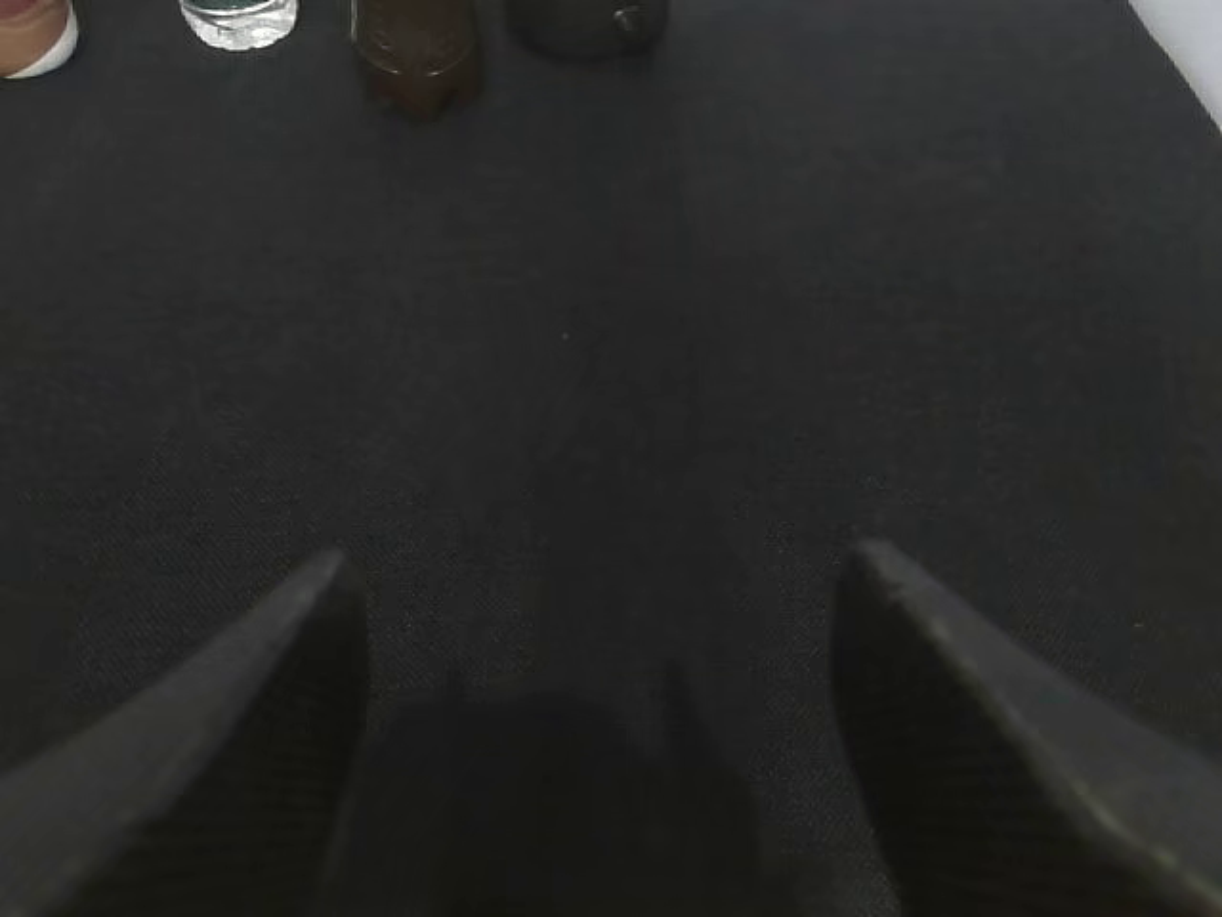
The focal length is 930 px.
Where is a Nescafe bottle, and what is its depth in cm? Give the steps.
Location: (417, 46)
Edges: (361, 60), (480, 60)
Size in the image = 480 - 361 = 119 px
Real size ≈ 4.6 cm
Depth = focal length × real size / size in the image = 930 × 4.6 / 119 = 35.9 cm
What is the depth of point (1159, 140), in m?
0.384
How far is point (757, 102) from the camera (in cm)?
39.3
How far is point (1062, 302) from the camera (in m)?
0.332
